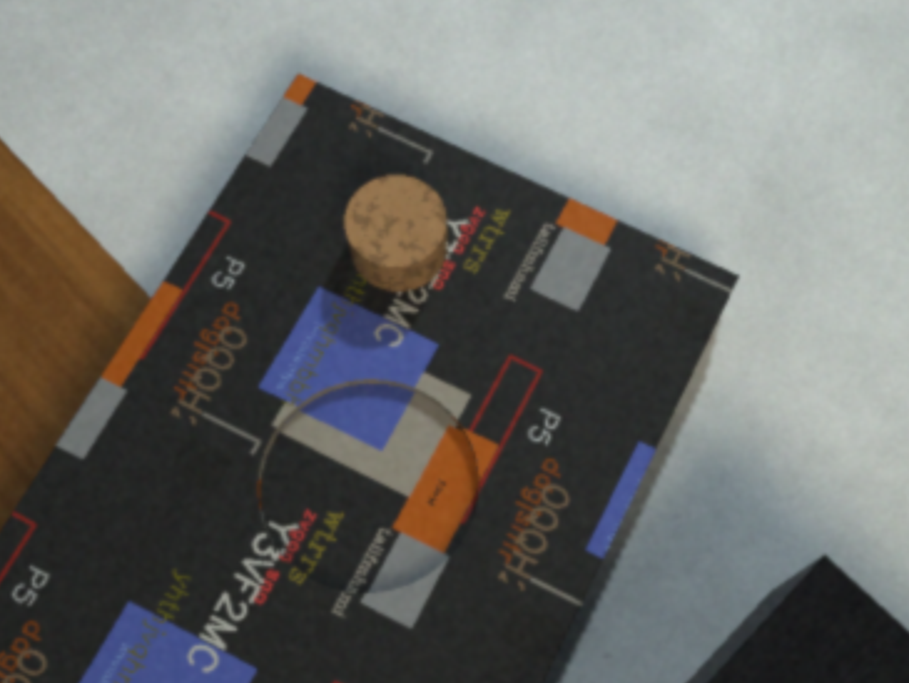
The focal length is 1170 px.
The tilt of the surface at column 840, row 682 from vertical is 90 degrees.
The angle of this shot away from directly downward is 22 degrees.
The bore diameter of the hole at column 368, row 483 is 5cm.
